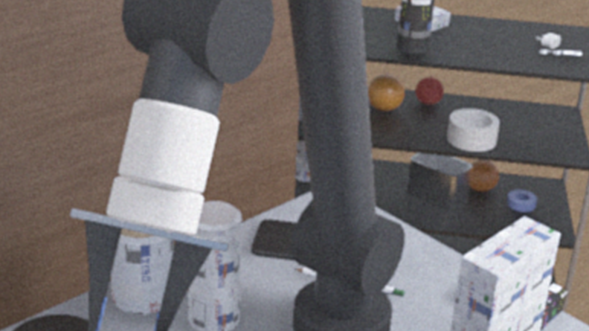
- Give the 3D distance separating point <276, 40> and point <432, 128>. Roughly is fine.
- 95 centimeters
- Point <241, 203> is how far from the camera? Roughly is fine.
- 132 centimeters
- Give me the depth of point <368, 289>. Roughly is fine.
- 96 centimeters
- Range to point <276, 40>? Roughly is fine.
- 125 centimeters
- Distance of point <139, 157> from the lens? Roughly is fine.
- 72 centimeters
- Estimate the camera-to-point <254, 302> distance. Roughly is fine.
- 107 centimeters
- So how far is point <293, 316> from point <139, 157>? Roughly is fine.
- 36 centimeters
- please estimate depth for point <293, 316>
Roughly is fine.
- 102 centimeters
